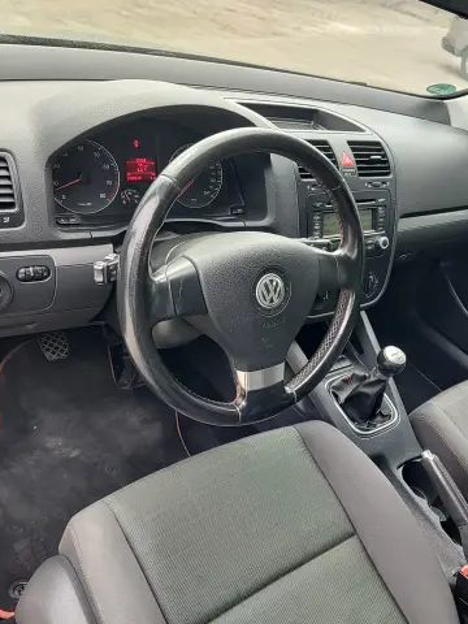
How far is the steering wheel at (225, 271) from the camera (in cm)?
71.2
